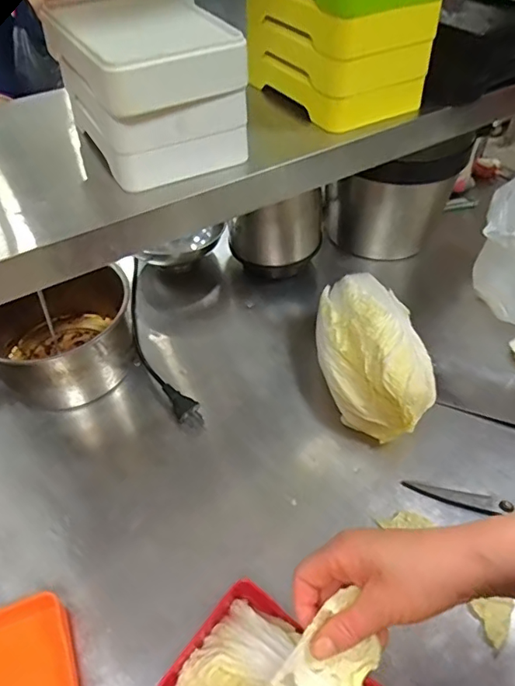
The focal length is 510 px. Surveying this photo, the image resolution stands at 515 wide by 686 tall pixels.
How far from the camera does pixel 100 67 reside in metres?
0.35

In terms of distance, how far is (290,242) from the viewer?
29.81 inches

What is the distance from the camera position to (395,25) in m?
0.47

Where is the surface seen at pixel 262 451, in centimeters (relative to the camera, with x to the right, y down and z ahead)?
(0.5, 12.6, 58.1)

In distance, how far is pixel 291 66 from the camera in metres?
0.50

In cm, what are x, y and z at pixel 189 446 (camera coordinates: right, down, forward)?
(-8.0, 12.1, 58.8)

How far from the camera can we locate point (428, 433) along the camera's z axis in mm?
596

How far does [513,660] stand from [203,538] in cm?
30.3

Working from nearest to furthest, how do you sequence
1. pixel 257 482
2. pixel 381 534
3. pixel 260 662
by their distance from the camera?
pixel 381 534 → pixel 260 662 → pixel 257 482

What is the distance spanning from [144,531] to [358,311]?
34.9cm

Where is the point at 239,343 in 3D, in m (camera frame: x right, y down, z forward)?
(-0.025, 0.001, 0.695)

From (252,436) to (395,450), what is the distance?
0.544ft

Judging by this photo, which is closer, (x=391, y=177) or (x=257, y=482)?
(x=257, y=482)

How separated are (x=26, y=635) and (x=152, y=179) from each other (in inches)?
16.02

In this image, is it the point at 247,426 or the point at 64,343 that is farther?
the point at 64,343

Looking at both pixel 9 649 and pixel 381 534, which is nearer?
pixel 381 534

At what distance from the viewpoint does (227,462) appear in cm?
57.5

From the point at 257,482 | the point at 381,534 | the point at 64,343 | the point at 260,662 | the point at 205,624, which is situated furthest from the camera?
the point at 64,343

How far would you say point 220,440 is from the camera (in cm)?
59.1

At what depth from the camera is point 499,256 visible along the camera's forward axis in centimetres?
69.2

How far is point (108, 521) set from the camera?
53.3cm

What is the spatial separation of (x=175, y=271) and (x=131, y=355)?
0.719 ft

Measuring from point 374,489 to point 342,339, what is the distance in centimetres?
17.7
